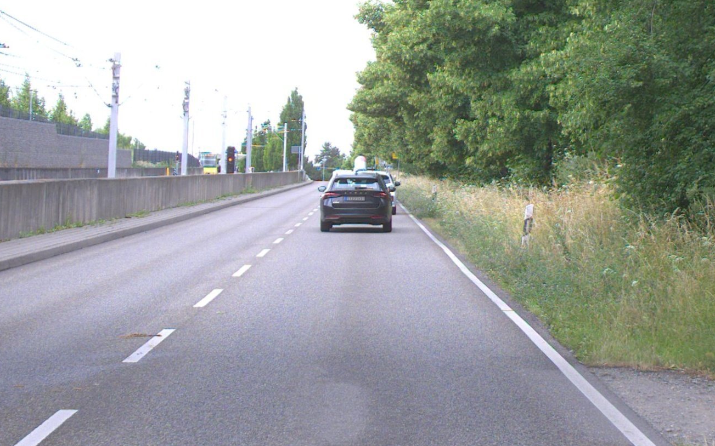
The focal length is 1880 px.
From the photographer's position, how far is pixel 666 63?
20338mm

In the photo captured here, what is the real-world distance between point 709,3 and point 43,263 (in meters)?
12.1

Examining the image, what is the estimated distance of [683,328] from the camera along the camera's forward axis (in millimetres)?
16636

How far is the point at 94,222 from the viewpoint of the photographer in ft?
135

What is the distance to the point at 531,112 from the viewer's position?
127 ft

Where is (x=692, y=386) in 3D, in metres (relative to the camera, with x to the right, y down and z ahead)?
(2.53, 1.23, 14.20)

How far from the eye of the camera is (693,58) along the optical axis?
2194 centimetres

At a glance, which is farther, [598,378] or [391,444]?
[598,378]

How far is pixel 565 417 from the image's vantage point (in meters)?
11.7

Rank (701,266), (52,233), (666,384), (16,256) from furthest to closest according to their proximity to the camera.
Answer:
(52,233) → (16,256) → (701,266) → (666,384)

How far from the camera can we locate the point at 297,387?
1334cm

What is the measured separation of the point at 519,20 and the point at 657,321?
22.4 metres

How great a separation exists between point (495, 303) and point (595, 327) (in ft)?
11.6

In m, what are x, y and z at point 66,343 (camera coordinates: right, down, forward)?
(-2.53, 1.04, 16.43)

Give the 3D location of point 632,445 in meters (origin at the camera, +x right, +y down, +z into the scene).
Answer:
(1.55, 1.24, 10.57)

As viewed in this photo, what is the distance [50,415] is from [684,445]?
3.85 meters

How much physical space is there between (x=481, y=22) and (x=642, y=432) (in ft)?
92.9

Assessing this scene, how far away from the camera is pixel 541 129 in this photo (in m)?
39.2

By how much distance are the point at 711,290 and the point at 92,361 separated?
573 centimetres

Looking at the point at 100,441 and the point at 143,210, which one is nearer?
the point at 100,441

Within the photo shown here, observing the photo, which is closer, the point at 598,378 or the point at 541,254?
the point at 598,378

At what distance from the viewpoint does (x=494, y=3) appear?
3885 cm

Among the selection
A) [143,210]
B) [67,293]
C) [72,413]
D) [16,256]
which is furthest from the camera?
[143,210]
